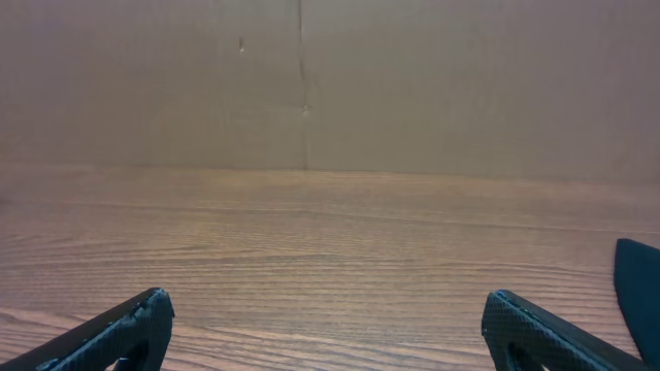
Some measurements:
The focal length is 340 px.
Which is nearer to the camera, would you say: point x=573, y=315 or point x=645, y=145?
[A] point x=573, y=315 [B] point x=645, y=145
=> A
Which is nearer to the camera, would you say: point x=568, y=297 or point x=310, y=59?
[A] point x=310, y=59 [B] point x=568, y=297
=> B
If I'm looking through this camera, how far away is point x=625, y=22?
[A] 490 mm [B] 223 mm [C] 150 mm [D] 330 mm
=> A
